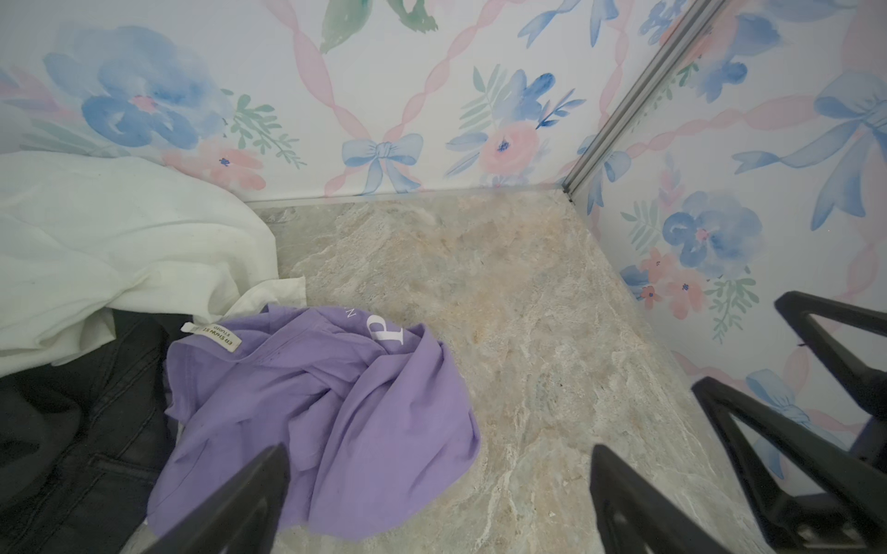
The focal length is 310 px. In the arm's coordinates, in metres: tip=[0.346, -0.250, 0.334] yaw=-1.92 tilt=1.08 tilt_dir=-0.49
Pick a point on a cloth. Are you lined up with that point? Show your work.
Cloth: pixel (328, 383)
Spot straight below the gripper: (363, 494)
Error right in the picture ~ -0.051 m
Error up in the picture ~ 0.103 m
Picture right, in the arm's axes = (cos(yaw), sin(yaw)) = (cos(-1.92), sin(-1.92)) = (-0.342, -0.940)
Picture up, in the arm's axes = (-sin(yaw), cos(yaw)) = (0.940, -0.342)
Move = error right * picture right + error up * picture up = -0.051 * (-0.342, -0.940) + 0.103 * (0.940, -0.342) = (0.114, 0.013) m
Goal = tip + move = (0.346, -0.250) + (0.114, 0.013) = (0.460, -0.237) m
Distance to move = sqrt(0.114**2 + 0.013**2) = 0.115 m
Lined up (within 0.02 m)? 0.115 >= 0.02, so no
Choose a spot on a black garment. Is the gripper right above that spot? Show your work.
Black garment: pixel (88, 443)
Spot straight below the gripper: (363, 494)
Error right in the picture ~ -0.232 m
Error up in the picture ~ 0.033 m
Picture right, in the arm's axes = (cos(yaw), sin(yaw)) = (cos(-1.92), sin(-1.92)) = (-0.342, -0.940)
Picture up, in the arm's axes = (-sin(yaw), cos(yaw)) = (0.940, -0.342)
Move = error right * picture right + error up * picture up = -0.232 * (-0.342, -0.940) + 0.033 * (0.940, -0.342) = (0.110, 0.207) m
Goal = tip + move = (0.346, -0.250) + (0.110, 0.207) = (0.456, -0.043) m
Distance to move = sqrt(0.110**2 + 0.207**2) = 0.234 m
Lined up (within 0.02 m)? 0.234 >= 0.02, so no
